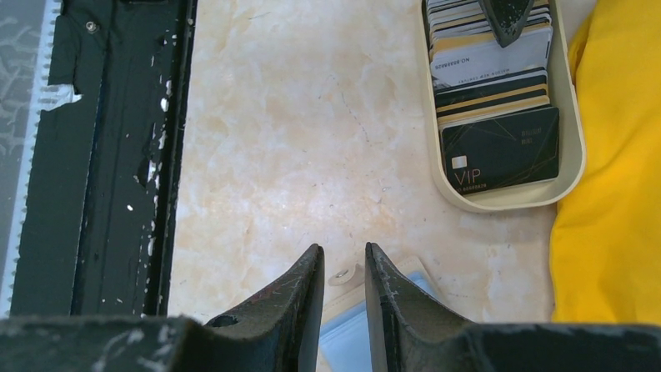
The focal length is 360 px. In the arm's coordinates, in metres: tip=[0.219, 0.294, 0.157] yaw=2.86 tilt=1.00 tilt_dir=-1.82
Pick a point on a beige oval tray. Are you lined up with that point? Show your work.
Beige oval tray: at (541, 198)
Where the gripper would land if lowered vertically: (354, 251)
Gap right in the image ≈ 0.140 m
Gap up in the image ≈ 0.041 m
Image right, in the arm's axes = (cos(yaw), sin(yaw)) = (cos(2.86), sin(2.86)) = (-0.961, 0.278)
Image up, in the arm's axes = (-sin(yaw), cos(yaw)) = (-0.278, -0.961)
Move = gap right · image right + gap up · image up = 0.140 · (-0.961, 0.278) + 0.041 · (-0.278, -0.961) = (-0.146, 0.000) m
Goal = tip + move = (0.219, 0.294) + (-0.146, 0.000) = (0.073, 0.294) m
Length of the move = √((-0.146)² + 0.000²) = 0.146 m
Lined up (within 0.02 m)? 0.146 ≥ 0.02, so no
